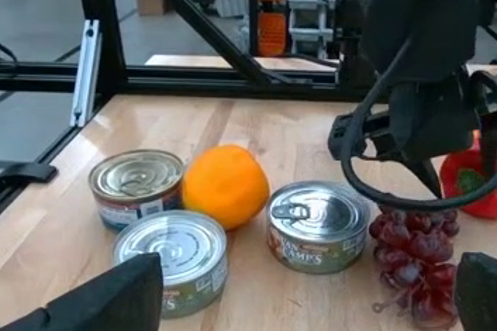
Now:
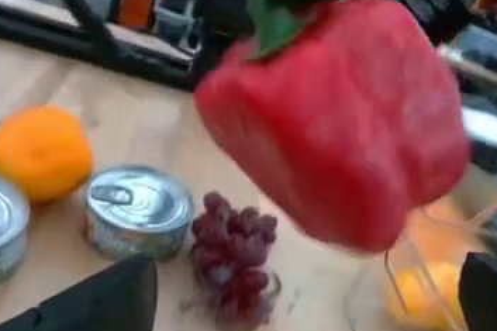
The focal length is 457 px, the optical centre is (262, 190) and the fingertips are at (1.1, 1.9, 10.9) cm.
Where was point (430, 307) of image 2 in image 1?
out of view
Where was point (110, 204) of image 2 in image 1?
[291, 221]
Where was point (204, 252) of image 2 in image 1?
[388, 253]
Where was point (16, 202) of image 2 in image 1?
[213, 231]
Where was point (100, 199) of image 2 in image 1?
[281, 217]
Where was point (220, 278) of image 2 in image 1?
[408, 276]
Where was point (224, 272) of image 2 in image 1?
[412, 270]
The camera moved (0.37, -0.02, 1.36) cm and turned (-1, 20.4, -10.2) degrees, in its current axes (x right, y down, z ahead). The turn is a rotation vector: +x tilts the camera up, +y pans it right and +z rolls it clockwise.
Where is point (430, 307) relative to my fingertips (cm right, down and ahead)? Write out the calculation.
In image 1: out of view, so can't triangulate
Depth by eye: about 31.5 cm
Right of the camera = (x - centre x) * depth / focal length = (430 - 262) * 31.5 / 457 = 11.6 cm
Down from the camera = (y - centre y) * depth / focal length = (307 - 190) * 31.5 / 457 = 8.1 cm
Offset = (right, down, depth) - fingertips = (11.6, 8.1, 31.5) - (1.1, 1.9, 10.9) = (10.5, 6.2, 20.6) cm
Would the fingertips close on that exact spot? no
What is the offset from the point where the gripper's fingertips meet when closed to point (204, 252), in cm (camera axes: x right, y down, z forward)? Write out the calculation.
In image 1: (388, 253)
Lens distortion: small
Without the rotation = (388, 253) rotated by (1, -20.4, 10.2) degrees = (211, 250)
Parallax in x = 211 - 204 = 7 px, too small to triangulate
Depth by eye: about 33.9 cm
Right of the camera = (x - centre x) * depth / focal length = (204 - 262) * 33.9 / 457 = -4.3 cm
Down from the camera = (y - centre y) * depth / focal length = (252 - 190) * 33.9 / 457 = 4.6 cm
Offset = (right, down, depth) - fingertips = (-4.3, 4.6, 33.9) - (1.1, 1.9, 10.9) = (-5.4, 2.7, 23.0) cm
Would the fingertips close on that exact spot? no
